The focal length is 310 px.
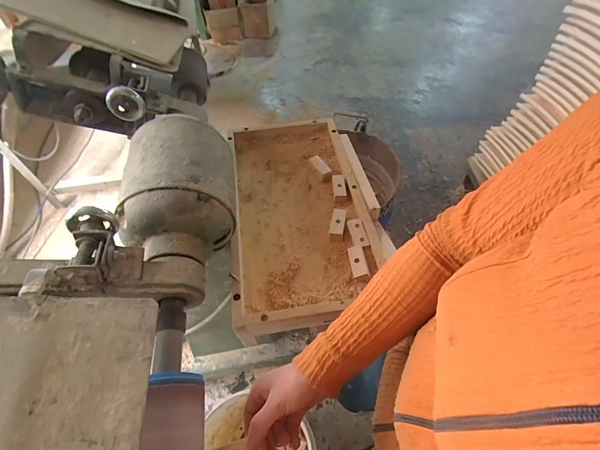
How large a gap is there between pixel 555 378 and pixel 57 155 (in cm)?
231.1

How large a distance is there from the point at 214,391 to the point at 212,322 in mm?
525

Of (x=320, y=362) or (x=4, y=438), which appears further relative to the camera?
(x=320, y=362)

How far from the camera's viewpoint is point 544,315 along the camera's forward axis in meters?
0.174

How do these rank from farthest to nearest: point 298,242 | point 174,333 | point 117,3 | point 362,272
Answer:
1. point 117,3
2. point 298,242
3. point 362,272
4. point 174,333

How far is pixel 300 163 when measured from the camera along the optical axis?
728 millimetres

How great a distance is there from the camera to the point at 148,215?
437 mm

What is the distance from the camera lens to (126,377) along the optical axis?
0.291 metres

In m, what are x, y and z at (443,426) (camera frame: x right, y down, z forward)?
(0.091, 0.127, 0.199)

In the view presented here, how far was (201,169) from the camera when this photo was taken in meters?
0.489

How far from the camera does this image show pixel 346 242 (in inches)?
23.44

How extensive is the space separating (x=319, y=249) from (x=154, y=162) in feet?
1.030

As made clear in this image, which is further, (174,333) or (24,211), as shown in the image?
(24,211)

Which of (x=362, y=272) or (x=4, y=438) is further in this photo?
(x=362, y=272)

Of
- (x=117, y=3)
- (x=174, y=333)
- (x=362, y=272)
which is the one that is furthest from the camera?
(x=117, y=3)

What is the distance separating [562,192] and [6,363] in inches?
18.13

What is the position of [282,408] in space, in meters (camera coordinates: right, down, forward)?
(-0.019, 0.207, 0.354)

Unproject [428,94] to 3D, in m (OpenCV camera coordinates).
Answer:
(0.973, -0.986, 2.377)

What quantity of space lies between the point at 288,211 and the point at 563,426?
54.0 cm

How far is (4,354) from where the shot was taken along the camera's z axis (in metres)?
0.271

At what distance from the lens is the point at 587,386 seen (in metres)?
0.138

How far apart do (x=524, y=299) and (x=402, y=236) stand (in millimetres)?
1422

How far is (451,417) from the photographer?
19.4 cm
